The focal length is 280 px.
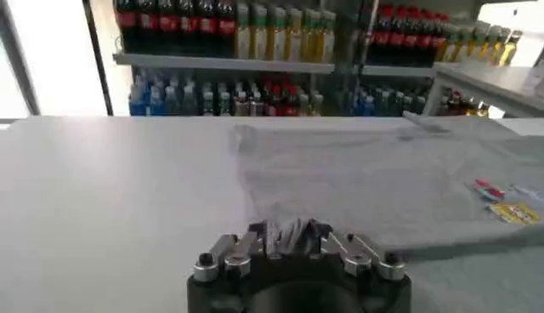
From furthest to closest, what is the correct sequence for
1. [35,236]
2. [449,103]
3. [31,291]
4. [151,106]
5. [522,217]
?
[449,103] → [151,106] → [522,217] → [35,236] → [31,291]

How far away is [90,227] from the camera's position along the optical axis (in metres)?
0.249

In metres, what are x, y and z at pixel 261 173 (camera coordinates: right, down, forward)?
(-0.014, 0.016, 0.332)

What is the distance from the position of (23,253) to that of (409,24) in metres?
1.457

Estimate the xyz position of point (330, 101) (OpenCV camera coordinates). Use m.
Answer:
(0.272, -0.277, 1.329)

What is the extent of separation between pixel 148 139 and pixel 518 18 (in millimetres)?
2070

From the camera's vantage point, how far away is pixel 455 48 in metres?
1.332

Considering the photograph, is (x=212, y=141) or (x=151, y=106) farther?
(x=151, y=106)

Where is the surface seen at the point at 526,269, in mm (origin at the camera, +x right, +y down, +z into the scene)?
(227, 97, 249)

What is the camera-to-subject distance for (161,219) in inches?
10.43

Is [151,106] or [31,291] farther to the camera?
[151,106]

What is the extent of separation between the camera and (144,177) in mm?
318

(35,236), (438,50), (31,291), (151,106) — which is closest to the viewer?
(31,291)

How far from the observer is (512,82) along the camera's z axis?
95.7 cm

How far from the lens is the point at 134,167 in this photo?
0.333m

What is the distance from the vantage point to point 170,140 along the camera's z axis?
392 millimetres

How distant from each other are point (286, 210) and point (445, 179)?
232 millimetres

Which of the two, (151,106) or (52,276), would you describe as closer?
(52,276)

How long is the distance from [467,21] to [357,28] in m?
0.915

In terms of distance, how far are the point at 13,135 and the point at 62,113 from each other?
1.666 m

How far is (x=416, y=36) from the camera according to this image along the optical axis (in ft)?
4.145

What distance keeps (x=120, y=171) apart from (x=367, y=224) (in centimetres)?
27.7

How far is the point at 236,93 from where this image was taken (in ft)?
4.100
